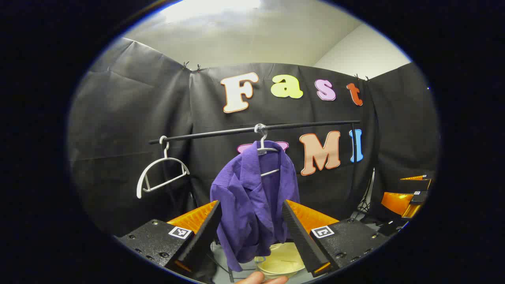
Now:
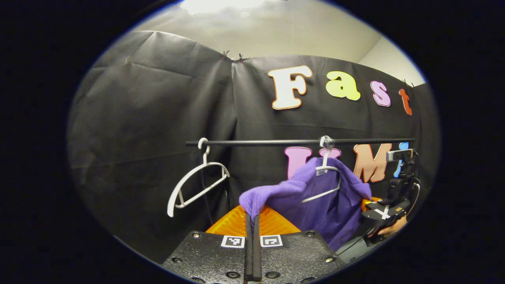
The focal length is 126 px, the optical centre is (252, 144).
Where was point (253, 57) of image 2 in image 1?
[209, 67]
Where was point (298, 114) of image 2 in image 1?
[246, 115]
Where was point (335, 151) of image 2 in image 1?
[283, 144]
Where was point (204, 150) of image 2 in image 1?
[165, 146]
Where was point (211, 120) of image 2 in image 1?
[171, 124]
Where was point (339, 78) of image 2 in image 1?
[283, 80]
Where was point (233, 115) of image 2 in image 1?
[190, 121]
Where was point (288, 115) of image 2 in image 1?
[237, 117]
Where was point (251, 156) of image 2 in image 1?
[207, 156]
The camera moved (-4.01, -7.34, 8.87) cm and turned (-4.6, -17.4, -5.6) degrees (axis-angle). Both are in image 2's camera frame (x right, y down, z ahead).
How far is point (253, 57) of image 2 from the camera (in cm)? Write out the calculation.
Match in image 1: (209, 67)
Lens distortion: too large to triangulate
Depth by eye ≈ 77.8 cm
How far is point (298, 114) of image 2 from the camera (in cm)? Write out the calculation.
Match in image 1: (246, 115)
Lens distortion: too large to triangulate
Depth by eye ≈ 65.1 cm
